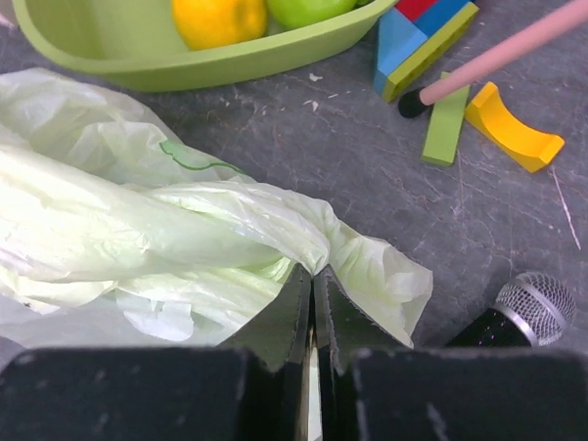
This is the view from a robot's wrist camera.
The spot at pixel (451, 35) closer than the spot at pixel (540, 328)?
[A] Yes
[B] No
[B]
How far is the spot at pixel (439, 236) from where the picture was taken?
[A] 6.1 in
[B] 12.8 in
[B]
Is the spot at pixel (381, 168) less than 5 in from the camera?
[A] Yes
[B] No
[B]
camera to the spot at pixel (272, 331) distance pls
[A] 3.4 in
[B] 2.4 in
[A]
